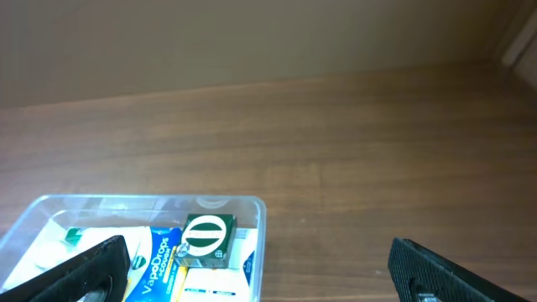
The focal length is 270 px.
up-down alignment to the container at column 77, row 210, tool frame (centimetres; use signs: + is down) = 16.2
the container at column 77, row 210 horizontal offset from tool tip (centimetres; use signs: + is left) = 26.4
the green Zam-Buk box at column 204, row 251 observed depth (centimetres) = 31.6
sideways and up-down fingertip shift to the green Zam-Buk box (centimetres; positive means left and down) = [7.3, 16.8]
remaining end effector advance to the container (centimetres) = 23.3
